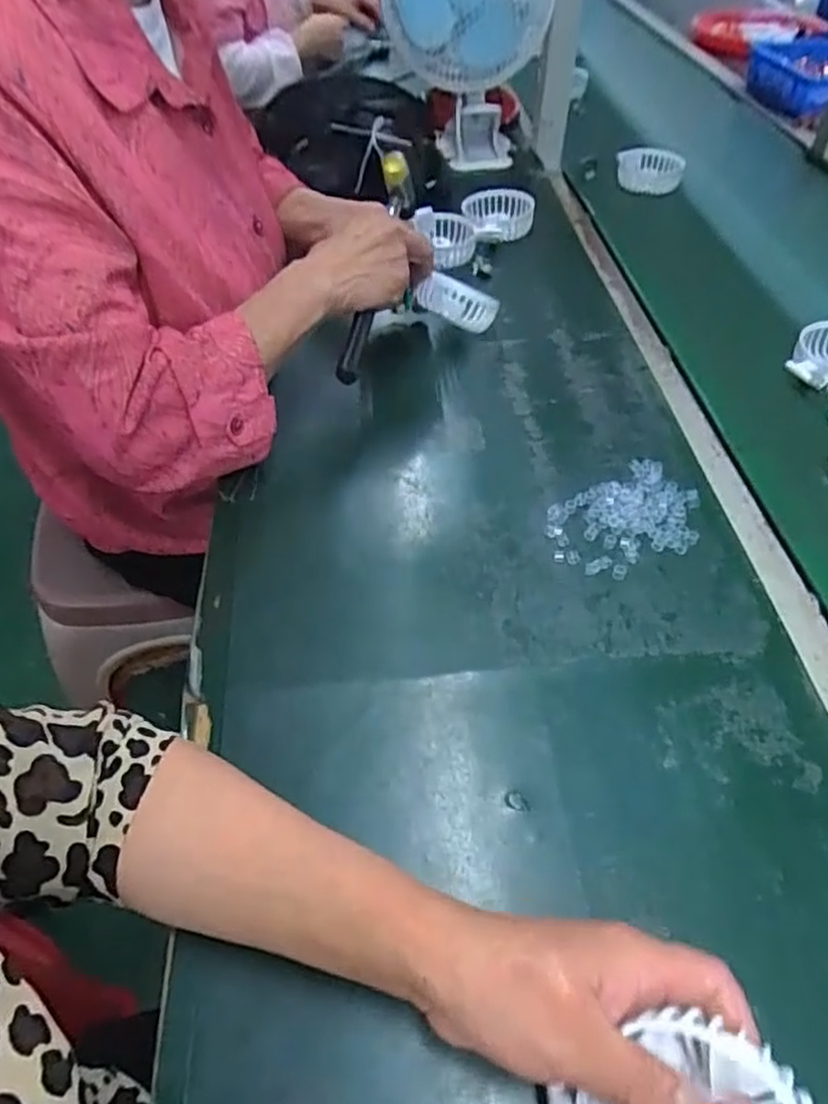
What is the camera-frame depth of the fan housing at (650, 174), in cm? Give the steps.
Opposite edges: (616, 171), (684, 171)
Real size parallel to the image plane ≈ 10.0 cm
Apparent size = 684 - 616 = 68 px
Focal length ≈ 680 px
Distance = focal length × real size / apparent size = 680 × 10.0 / 68 = 100.0 cm
